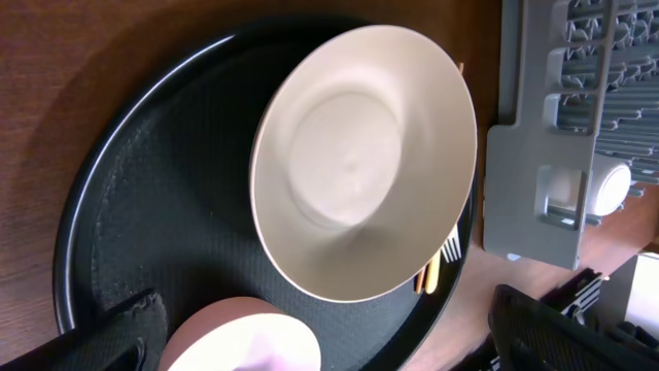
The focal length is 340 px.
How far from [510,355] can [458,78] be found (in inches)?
8.46

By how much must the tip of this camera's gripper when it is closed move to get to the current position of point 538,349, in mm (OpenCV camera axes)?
(48, 3, -20)

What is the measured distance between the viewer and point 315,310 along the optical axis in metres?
0.310

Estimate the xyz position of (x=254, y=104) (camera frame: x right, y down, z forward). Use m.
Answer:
(-0.053, -0.058, 0.238)

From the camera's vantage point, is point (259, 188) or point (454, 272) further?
point (454, 272)

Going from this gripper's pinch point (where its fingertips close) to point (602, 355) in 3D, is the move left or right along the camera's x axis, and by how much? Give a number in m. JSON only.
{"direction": "right", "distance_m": 0.049}

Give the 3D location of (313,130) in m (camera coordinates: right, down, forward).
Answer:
(-0.013, -0.044, 0.265)

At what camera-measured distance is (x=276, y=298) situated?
0.285m

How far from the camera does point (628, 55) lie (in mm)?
459

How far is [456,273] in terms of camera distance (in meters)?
0.376

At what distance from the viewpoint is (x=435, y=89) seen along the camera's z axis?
0.269m

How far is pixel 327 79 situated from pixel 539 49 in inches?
8.29

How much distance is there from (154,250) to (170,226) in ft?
0.064

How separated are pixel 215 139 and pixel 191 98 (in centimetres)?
3.1

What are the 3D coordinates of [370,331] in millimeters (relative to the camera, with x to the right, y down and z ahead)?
(43, 153, 353)

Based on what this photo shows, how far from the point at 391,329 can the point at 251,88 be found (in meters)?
0.293

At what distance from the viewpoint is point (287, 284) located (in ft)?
0.945

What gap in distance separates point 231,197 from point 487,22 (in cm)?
30.7

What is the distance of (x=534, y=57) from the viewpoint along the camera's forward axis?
12.35 inches

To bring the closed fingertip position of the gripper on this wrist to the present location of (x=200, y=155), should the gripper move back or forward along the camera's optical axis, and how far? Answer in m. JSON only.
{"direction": "forward", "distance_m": 0.132}

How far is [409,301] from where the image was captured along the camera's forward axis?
0.373 m

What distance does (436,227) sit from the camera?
0.964 ft

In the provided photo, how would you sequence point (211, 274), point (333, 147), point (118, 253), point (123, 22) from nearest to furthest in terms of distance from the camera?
point (123, 22)
point (118, 253)
point (211, 274)
point (333, 147)

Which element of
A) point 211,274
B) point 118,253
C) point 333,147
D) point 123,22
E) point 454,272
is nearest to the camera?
point 123,22

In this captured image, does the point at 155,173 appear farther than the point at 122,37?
Yes

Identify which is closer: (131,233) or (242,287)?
(131,233)

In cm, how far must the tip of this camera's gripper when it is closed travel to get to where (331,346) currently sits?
26.6
